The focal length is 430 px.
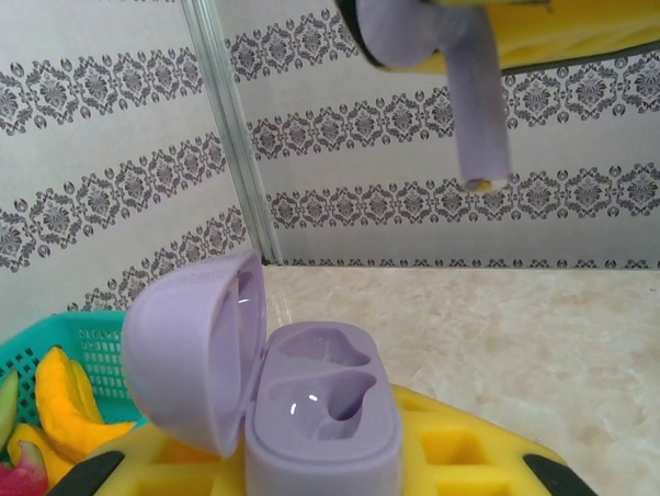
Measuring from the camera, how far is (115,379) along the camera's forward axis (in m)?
0.463

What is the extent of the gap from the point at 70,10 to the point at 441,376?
0.597m

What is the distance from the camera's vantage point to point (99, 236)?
54.3 centimetres

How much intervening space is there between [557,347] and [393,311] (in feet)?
0.620

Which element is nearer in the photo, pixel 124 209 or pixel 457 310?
pixel 457 310

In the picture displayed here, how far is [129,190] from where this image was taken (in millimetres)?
584

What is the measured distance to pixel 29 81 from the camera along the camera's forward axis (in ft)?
1.535

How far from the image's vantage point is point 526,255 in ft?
2.127

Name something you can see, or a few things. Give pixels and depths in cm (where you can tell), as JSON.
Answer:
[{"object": "open lilac plastic case", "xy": [316, 406], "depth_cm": 6.5}, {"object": "lilac plastic earbud", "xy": [478, 115]}]

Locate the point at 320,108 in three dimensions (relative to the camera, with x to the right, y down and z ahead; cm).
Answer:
(-1.5, -22.1, 68.3)

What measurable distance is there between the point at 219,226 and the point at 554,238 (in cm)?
52.8

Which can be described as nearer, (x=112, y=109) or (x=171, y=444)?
(x=171, y=444)

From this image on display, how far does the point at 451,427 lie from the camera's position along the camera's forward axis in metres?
0.070

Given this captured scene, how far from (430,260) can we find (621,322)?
0.310 m

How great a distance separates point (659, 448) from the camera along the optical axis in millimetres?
311

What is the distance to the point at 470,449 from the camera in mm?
68

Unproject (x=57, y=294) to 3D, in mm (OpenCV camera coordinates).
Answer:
(-320, 55, 494)

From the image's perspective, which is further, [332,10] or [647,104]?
[332,10]
